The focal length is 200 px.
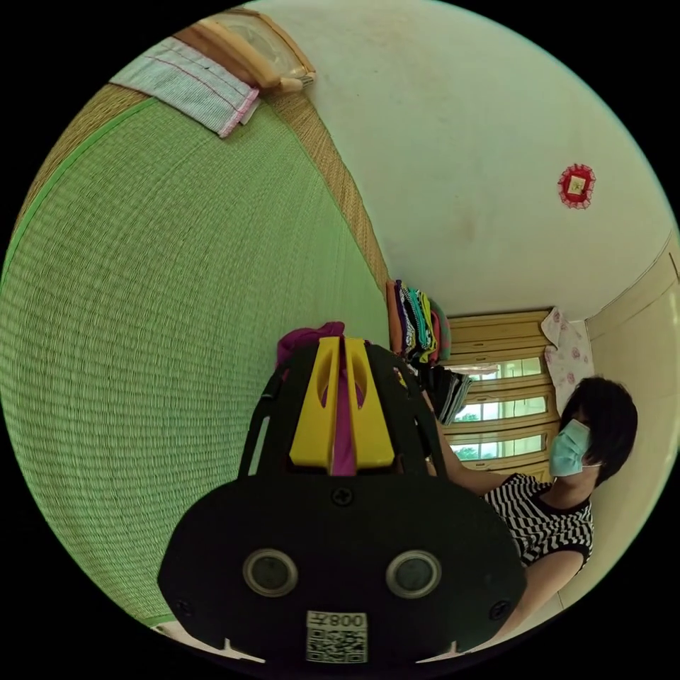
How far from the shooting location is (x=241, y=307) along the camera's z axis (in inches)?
10.71

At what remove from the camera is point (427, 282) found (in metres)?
1.768

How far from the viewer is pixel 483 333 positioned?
2.183 metres

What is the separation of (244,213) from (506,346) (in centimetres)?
286.6

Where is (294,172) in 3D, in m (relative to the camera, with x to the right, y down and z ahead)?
(-0.122, -0.444, 0.391)

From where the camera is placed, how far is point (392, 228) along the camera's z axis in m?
1.184

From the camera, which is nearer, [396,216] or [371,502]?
[371,502]

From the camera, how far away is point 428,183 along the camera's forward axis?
0.809m

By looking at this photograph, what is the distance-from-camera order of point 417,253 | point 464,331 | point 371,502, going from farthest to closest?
point 464,331, point 417,253, point 371,502

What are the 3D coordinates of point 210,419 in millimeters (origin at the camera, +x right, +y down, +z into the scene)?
(-164, 94, 206)

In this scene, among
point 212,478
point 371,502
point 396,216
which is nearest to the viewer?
point 371,502

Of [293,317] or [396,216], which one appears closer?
[293,317]

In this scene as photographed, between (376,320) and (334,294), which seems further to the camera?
(376,320)

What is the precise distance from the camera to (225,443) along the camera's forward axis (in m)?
0.219

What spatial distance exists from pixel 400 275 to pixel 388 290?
345mm

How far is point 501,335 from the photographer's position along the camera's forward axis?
81.55 inches

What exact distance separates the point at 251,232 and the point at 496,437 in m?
2.897

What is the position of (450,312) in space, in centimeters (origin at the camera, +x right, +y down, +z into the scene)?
(140.6, -41.7, 233.6)

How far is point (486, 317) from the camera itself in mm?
2211

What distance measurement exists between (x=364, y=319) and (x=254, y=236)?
634mm

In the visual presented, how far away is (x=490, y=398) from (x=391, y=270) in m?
1.951

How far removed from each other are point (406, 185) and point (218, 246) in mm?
1096

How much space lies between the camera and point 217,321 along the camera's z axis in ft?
0.762
